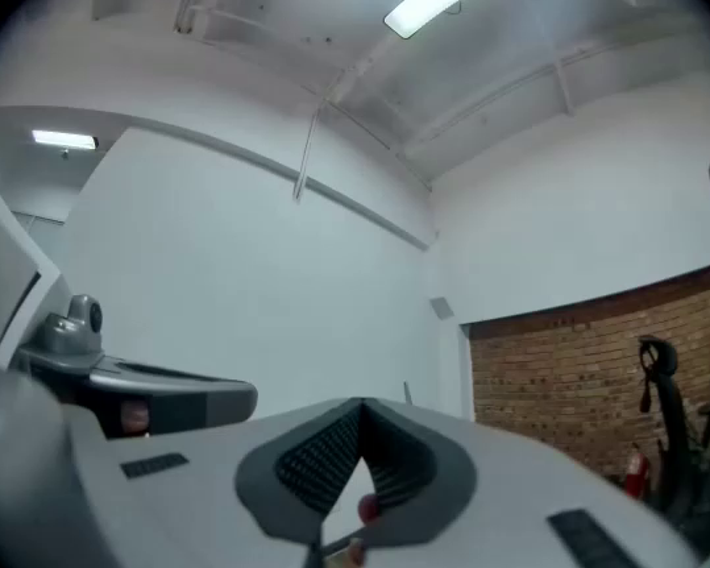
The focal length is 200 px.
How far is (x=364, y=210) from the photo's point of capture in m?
1.30

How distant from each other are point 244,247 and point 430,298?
53.68 inches

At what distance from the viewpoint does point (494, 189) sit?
1449 millimetres

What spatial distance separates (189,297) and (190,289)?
0.099 ft

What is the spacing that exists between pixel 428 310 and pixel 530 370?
91.8 cm

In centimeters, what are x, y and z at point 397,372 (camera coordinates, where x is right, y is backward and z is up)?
(26.1, -115.5, -55.2)

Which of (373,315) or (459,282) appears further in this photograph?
(459,282)

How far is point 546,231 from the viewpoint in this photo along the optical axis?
1.06 meters

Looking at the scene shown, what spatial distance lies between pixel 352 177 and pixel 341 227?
1.308ft

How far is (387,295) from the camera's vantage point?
127.7 cm

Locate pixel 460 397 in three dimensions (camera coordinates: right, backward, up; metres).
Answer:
(0.811, -1.280, -0.872)

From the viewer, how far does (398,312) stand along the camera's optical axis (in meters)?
1.30

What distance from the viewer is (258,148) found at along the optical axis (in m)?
0.87

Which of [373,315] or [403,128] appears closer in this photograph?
[373,315]

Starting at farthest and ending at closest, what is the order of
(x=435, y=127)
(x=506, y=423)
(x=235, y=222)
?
(x=435, y=127), (x=506, y=423), (x=235, y=222)

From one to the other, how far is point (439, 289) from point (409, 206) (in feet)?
2.50

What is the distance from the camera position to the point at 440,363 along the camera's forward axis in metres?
1.48

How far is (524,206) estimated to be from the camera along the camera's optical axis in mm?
1212

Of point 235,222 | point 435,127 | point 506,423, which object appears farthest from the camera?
point 435,127

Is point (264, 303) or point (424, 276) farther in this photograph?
point (424, 276)

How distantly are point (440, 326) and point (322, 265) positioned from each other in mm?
1157

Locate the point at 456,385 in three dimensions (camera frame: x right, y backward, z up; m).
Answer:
(0.793, -1.335, -0.793)

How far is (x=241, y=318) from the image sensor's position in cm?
72.2
